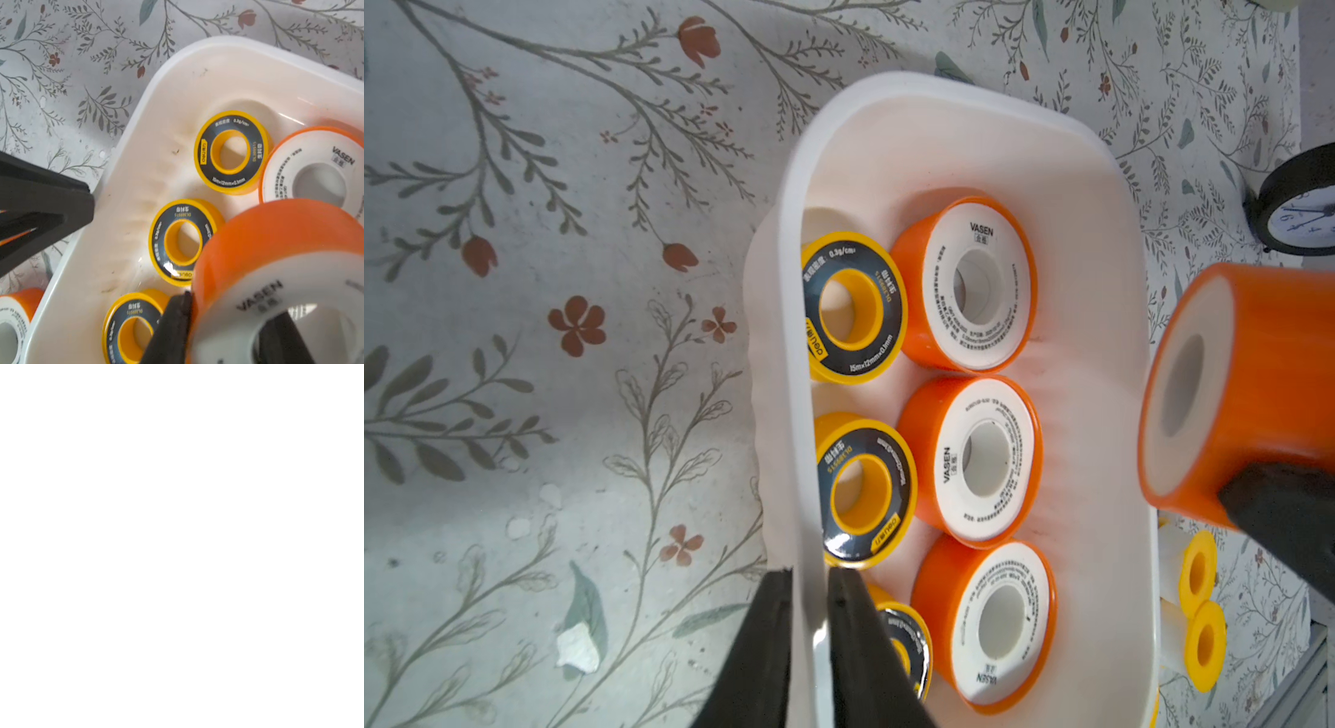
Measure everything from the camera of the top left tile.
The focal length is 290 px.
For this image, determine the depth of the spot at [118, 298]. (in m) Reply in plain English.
The depth of the spot at [118, 298] is 0.242 metres.
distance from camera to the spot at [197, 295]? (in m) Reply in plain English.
From where the picture was taken, the spot at [197, 295] is about 0.086 metres away.
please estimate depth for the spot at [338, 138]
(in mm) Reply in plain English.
Relative to the camera, the spot at [338, 138] sits at a depth of 155 millimetres.
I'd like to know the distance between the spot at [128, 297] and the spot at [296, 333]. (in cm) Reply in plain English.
As the crow flies, the spot at [128, 297] to the spot at [296, 333] is 16.7 centimetres.
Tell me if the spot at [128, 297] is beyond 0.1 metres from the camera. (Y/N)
Y
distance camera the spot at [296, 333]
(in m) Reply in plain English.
The spot at [296, 333] sits 0.076 metres from the camera.
